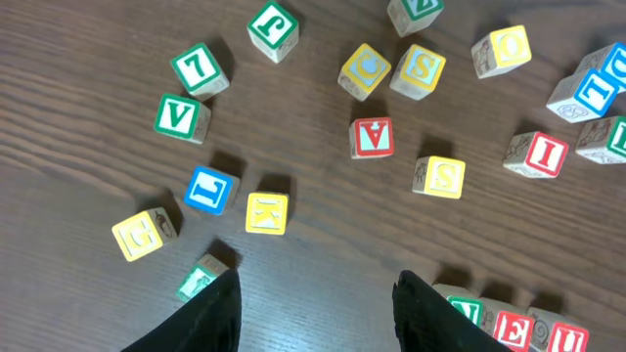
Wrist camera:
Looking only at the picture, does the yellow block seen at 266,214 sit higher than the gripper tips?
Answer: Yes
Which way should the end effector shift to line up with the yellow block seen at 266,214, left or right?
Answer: Left
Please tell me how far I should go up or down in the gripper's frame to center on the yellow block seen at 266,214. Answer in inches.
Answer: Down by 2.4 inches
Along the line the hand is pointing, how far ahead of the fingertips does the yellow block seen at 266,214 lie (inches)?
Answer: Around 5.3 inches
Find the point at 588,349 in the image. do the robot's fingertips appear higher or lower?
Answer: Higher
